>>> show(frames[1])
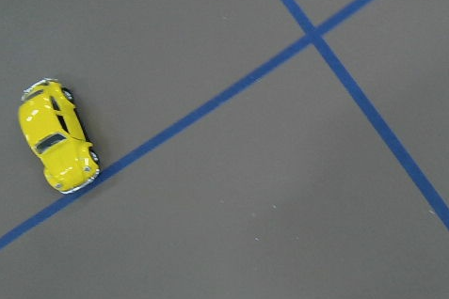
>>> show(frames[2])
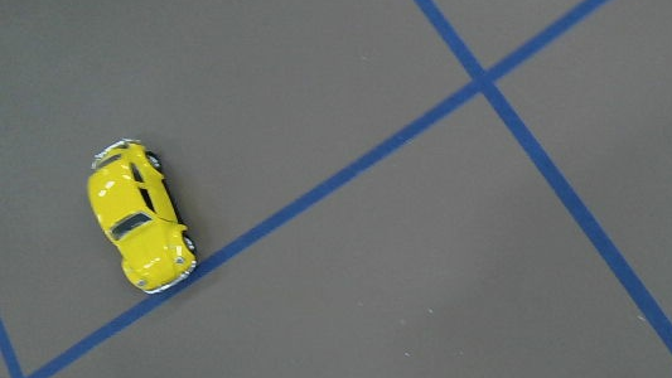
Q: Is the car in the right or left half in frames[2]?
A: left
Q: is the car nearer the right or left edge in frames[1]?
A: left
